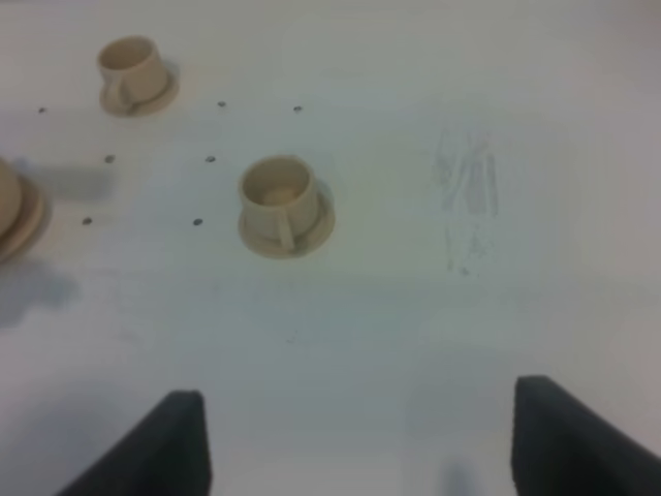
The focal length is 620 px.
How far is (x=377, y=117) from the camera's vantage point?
0.53 m

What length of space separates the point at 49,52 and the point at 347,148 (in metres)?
0.35

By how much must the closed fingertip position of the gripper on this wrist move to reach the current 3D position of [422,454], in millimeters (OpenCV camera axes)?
(48, 81, 228)

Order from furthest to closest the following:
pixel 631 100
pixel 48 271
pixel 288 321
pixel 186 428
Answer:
pixel 631 100 → pixel 48 271 → pixel 288 321 → pixel 186 428

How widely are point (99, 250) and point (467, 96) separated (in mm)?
327

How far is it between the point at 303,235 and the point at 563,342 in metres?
0.19

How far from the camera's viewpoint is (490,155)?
49.1cm

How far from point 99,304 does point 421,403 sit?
23.0 cm

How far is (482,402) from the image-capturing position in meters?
0.36

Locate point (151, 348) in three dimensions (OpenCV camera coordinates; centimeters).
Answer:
(-11.5, 6.3, 40.7)

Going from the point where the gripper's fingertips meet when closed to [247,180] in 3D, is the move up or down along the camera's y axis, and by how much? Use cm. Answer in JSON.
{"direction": "up", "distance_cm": 8.2}

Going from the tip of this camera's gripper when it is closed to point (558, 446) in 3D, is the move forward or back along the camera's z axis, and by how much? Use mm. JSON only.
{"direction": "back", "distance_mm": 23}

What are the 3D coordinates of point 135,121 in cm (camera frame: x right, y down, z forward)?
(-17.1, -11.6, 55.8)

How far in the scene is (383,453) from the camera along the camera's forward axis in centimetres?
34.9

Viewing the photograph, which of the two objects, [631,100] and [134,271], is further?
[631,100]

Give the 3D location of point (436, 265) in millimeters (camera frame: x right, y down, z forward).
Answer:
(74, 9, 428)

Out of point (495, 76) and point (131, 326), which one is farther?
point (495, 76)

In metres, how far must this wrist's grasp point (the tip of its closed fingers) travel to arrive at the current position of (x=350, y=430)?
0.25

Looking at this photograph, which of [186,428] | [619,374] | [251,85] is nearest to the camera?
[186,428]

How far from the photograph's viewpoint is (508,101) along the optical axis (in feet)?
1.74

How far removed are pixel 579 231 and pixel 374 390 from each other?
18.6cm

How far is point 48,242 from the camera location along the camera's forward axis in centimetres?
47.5

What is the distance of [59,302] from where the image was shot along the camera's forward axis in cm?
43.8

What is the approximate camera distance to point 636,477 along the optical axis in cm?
8.0

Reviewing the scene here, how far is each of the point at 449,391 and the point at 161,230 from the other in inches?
9.58

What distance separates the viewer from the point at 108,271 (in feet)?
1.48

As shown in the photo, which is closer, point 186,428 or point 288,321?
point 186,428
